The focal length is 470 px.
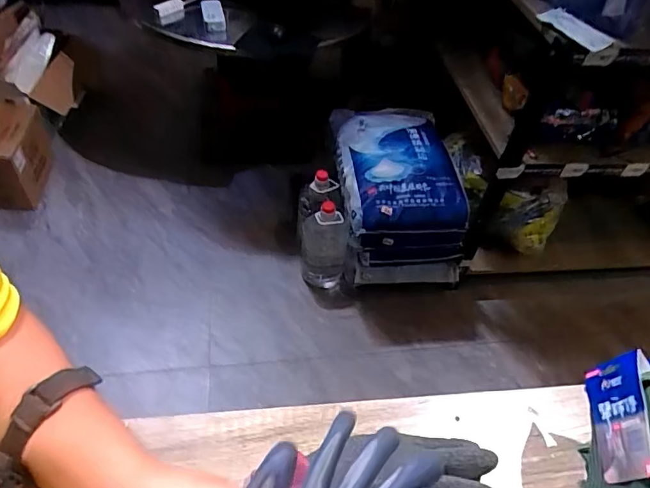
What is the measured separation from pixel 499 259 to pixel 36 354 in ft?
5.584

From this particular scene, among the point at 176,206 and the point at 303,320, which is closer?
the point at 303,320

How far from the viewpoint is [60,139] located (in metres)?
2.082

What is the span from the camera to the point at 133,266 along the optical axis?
6.083 ft

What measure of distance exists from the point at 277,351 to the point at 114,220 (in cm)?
94.2

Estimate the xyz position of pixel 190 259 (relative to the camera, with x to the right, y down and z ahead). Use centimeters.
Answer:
(-52.5, 5.9, 186.1)

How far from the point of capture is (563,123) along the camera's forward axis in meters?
1.467

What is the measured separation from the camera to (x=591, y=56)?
1156 millimetres

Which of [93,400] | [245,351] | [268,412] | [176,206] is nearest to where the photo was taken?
[93,400]

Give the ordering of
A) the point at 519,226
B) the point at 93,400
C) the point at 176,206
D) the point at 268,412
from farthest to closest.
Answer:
the point at 176,206 → the point at 519,226 → the point at 268,412 → the point at 93,400

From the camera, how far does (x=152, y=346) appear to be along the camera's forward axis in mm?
1606

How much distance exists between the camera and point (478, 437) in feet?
1.560

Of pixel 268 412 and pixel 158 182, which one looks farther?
pixel 158 182

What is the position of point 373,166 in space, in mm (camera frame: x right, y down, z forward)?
(162, -259, 1595)

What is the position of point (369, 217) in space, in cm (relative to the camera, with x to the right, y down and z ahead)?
(14.2, -8.5, 151.5)

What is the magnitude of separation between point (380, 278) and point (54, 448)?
1469 mm

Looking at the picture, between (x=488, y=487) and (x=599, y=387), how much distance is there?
136 mm

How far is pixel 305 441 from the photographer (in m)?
0.457

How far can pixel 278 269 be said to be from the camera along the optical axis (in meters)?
1.808

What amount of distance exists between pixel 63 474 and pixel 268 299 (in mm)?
1413

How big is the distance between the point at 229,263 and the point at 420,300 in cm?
73.7

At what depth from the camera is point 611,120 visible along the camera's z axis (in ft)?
4.755

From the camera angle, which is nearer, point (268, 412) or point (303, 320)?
point (268, 412)
